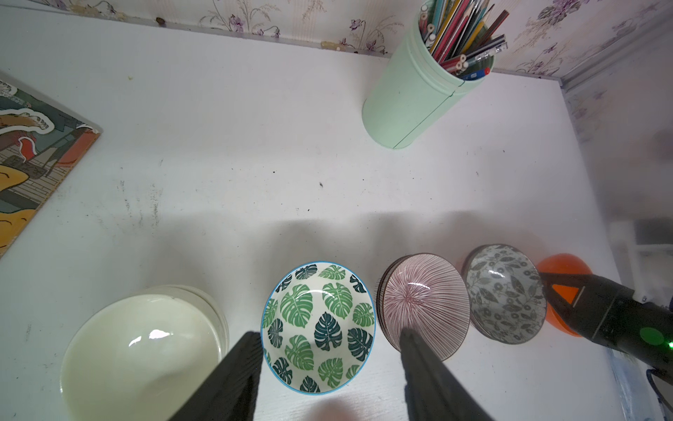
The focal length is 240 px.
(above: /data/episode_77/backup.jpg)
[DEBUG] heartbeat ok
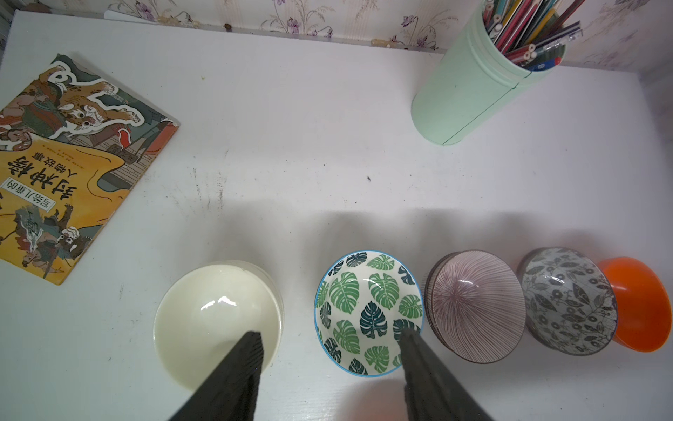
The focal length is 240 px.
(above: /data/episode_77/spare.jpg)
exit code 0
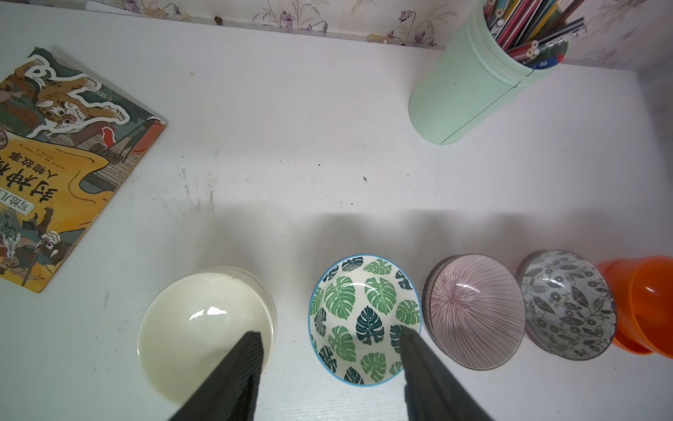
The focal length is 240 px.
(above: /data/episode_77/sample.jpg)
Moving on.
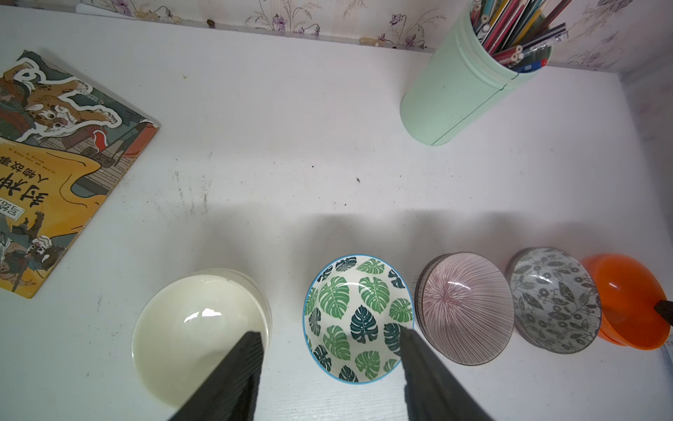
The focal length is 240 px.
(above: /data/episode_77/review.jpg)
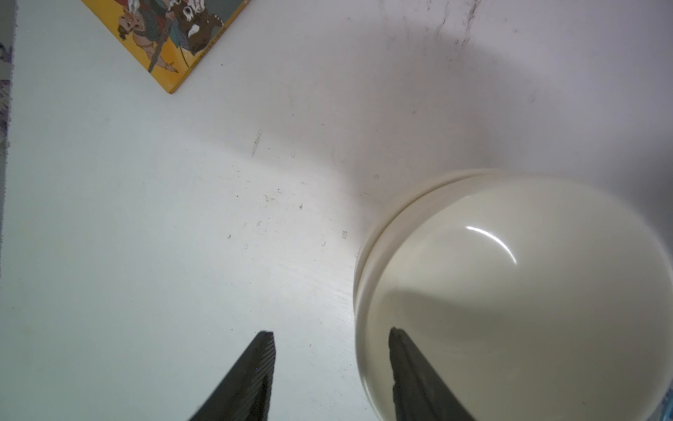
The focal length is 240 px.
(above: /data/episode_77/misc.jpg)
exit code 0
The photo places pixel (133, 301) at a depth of 19.6 cm.
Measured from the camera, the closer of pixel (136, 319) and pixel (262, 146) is pixel (262, 146).
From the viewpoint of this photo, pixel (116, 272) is 19.3 cm away.
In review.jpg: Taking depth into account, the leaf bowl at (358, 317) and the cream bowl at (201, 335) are 17.6 cm apart.
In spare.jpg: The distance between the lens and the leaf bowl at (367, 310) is 29.8 cm.
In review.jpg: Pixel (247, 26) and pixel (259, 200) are 28.6 cm apart.
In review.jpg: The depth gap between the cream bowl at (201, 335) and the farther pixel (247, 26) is 14.8 cm.
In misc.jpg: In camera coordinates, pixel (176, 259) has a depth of 18.7 cm.
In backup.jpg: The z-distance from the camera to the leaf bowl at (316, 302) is 29.3 cm.
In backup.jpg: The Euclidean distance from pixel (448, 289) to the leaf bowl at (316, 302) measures 16.6 cm.
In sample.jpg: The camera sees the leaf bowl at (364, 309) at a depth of 29.1 cm.
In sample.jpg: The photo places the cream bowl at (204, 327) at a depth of 24.4 cm.
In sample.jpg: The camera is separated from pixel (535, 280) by 32.7 cm.
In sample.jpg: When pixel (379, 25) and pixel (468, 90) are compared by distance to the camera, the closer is pixel (468, 90).
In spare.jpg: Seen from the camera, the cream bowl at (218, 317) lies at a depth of 25.9 cm.
